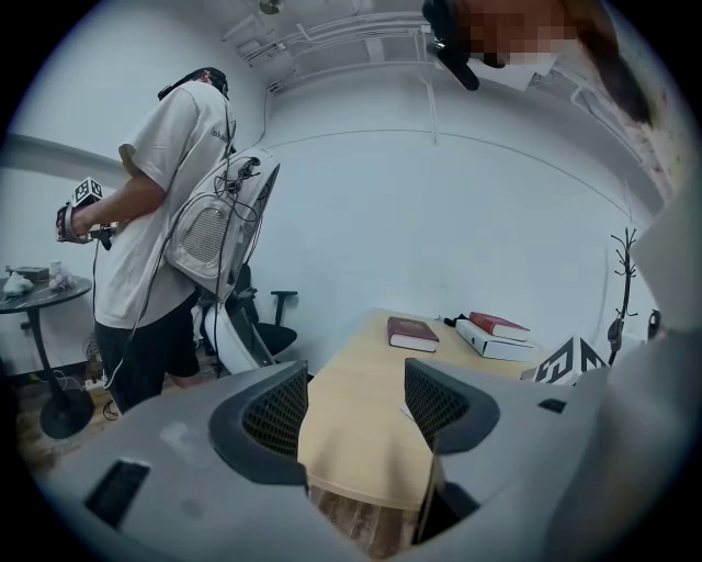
Q1. Is point (497, 311) at less than 40 centimeters from the camera? (Y/N)
A1. N

Q2. Who is nearer to the camera, point (317, 143) or point (432, 167)? Answer in a sentence.
A2. Comparing how far point (317, 143) and point (432, 167) are from the camera, the nearer is point (432, 167).

Q3. Camera-to-point (315, 255) range, in cm? Answer in a sentence.
A3. The camera is separated from point (315, 255) by 118.1 centimeters.

Q4. What is the Euclidean distance between point (497, 311) and point (315, 255), in cm? Answer in a sentence.
A4. The straight-line distance between point (497, 311) and point (315, 255) is 131.3 centimeters.

Q5. If you measured from the camera, would point (459, 287) or point (281, 154) be closer? Answer in a sentence.
A5. Measured from the camera, the closer of point (459, 287) and point (281, 154) is point (459, 287).

Q6. Point (304, 384): more than 14 centimeters from the lens or not? (Y/N)
A6. N

Q7. How far from point (432, 167) is point (459, 287), in cm? Answer in a sentence.
A7. A straight line from point (459, 287) to point (432, 167) would be 83.4 centimeters long.

